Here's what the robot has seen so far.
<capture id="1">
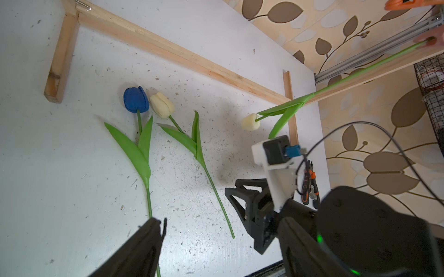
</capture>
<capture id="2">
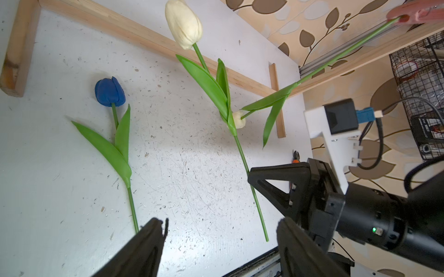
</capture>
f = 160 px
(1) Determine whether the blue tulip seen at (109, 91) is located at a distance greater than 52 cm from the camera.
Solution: no
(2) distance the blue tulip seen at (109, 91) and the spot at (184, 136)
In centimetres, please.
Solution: 14.3 cm
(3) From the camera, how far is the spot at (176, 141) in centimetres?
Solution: 31.2 cm
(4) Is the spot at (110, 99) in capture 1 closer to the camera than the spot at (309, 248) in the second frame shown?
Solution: no
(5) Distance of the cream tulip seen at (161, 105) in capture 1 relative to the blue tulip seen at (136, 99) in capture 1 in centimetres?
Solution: 4.4 cm
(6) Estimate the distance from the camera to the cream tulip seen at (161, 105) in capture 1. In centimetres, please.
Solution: 29.0 cm
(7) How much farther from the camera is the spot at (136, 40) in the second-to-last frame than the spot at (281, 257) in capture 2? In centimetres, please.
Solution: 19.8 cm
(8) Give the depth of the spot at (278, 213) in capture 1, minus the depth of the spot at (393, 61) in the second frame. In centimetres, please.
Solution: -28.9 cm
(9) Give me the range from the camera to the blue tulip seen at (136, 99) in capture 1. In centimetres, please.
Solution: 26.3 cm
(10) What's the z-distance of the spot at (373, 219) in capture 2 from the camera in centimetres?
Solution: 16.5 cm
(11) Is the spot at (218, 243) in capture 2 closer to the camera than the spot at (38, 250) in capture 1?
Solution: no
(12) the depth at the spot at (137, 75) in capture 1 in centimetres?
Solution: 29.2 cm
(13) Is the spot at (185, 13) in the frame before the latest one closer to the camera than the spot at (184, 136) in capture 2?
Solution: no
